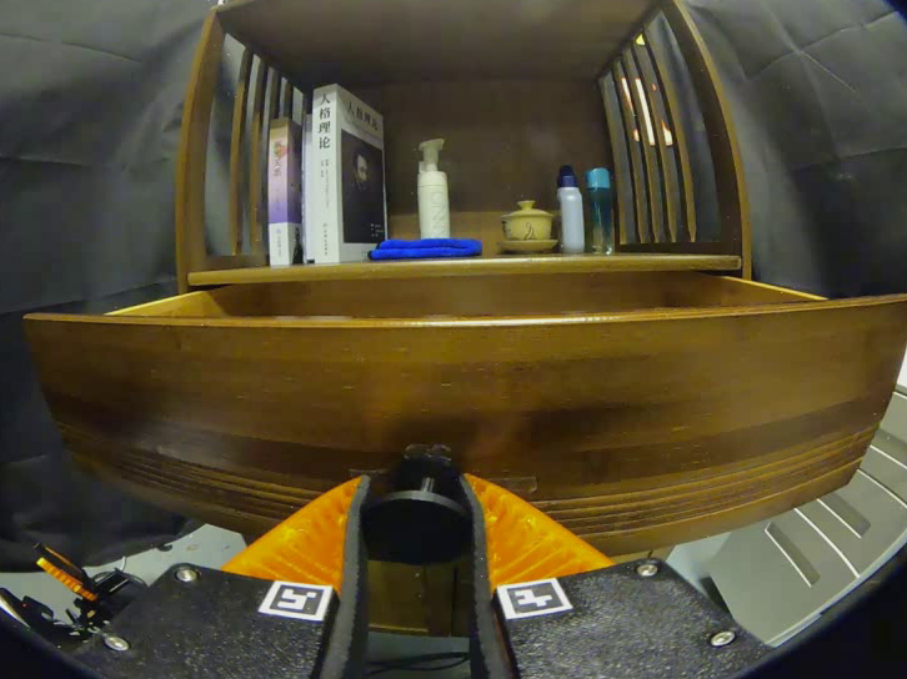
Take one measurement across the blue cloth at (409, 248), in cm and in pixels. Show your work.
Actual size ≈ 14.3 cm
Edges: (372, 250), (480, 247)
Size in pixels = √((480 − 372)² + (250 − 247)²) = 108 px
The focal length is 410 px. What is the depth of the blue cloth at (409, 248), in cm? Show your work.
Distance = focal length × actual size / size in pixels = 410 × 14.3 / 108 = 54.3 cm
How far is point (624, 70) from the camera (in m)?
0.452
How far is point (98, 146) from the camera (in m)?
0.717
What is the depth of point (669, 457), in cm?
12.5
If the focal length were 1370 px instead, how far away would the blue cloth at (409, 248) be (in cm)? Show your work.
Distance = focal length × actual size / size in pixels = 1370 × 14.3 / 108 = 181.4 cm
